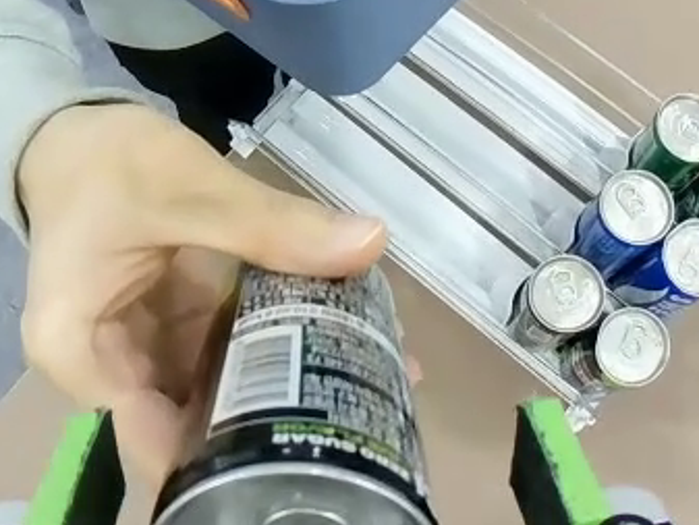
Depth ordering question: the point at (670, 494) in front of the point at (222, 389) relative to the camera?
nope
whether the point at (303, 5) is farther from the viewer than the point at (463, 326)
nope
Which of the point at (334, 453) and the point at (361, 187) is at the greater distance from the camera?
the point at (361, 187)
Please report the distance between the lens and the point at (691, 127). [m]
0.479 meters
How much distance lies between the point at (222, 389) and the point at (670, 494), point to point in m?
0.538 meters
